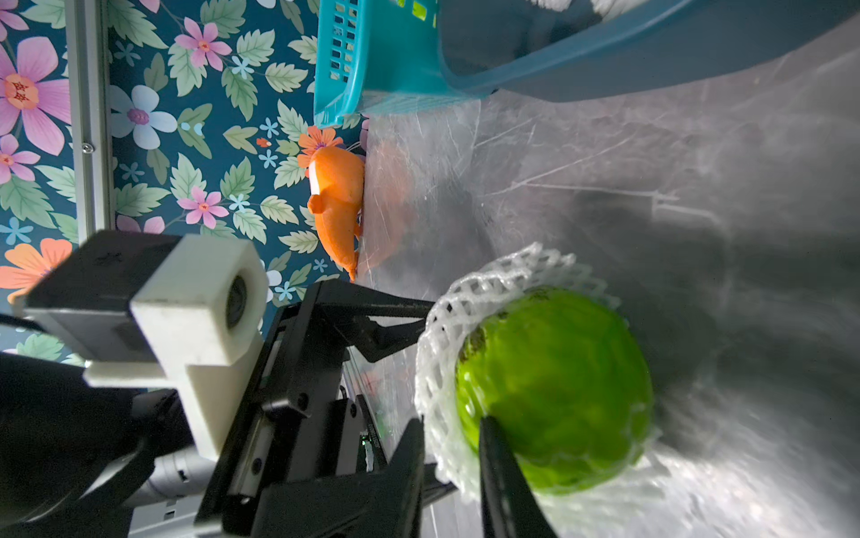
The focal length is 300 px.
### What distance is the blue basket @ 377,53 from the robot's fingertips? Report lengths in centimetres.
About 16.1 cm.

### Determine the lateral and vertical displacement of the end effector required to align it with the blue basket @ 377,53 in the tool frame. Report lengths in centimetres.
Left 3.5 cm / up 10.8 cm.

